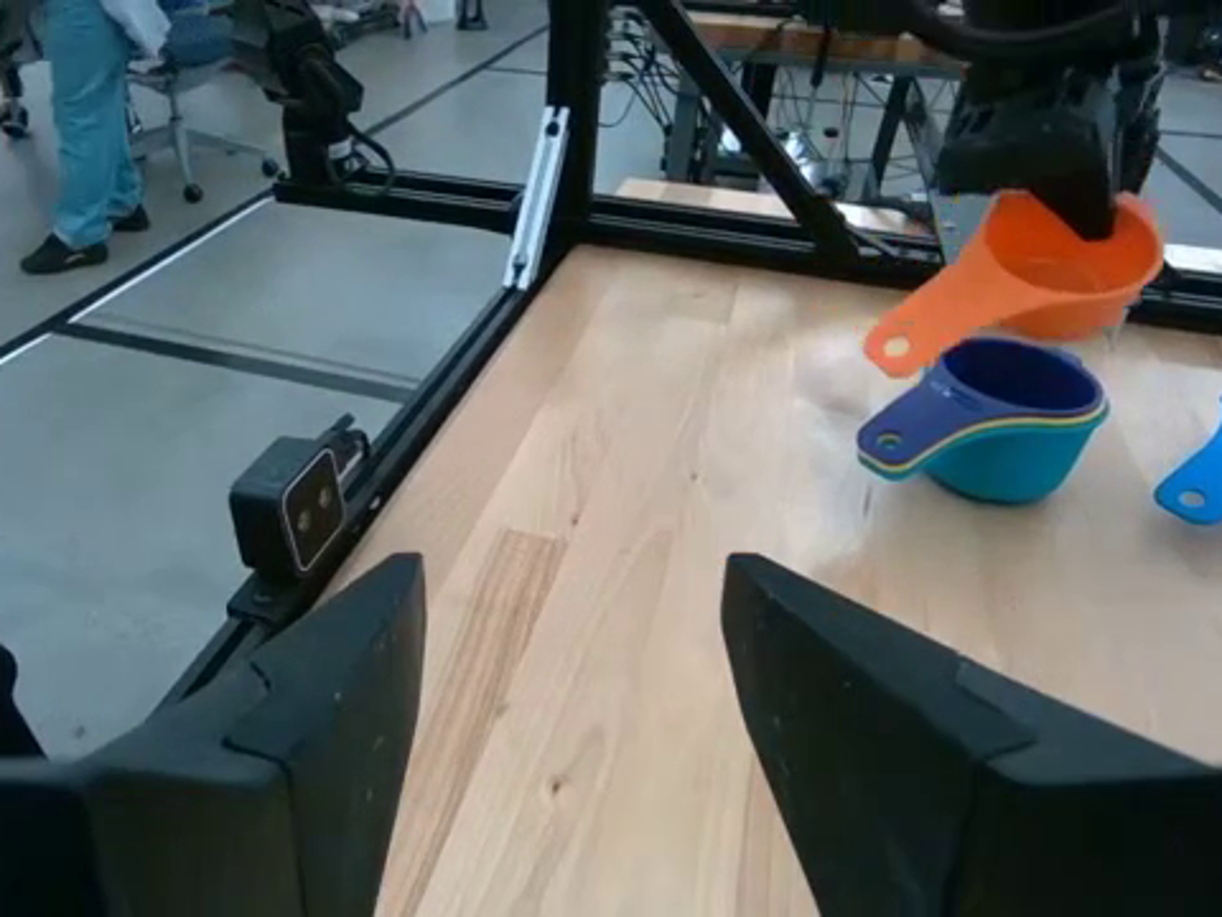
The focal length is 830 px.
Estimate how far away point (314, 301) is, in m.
2.383
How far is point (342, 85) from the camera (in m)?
0.710
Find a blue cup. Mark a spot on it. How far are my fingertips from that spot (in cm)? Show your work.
Where the fingertips would meet: pixel (589, 598), depth ~ 10.9 cm
Blue cup: pixel (1001, 411), depth ~ 39.2 cm
Ahead = object depth - fingertip depth = 39.2 - 10.9 = 28.3 cm
Right of the fingertips ~ 22.4 cm
Down from the fingertips ~ -4.1 cm
Total distance = sqrt(ahead**2 + right**2 + down**2) = sqrt(28.3**2 + 22.4**2 + (-4.1)**2) = 36.3 cm
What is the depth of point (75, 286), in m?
2.439
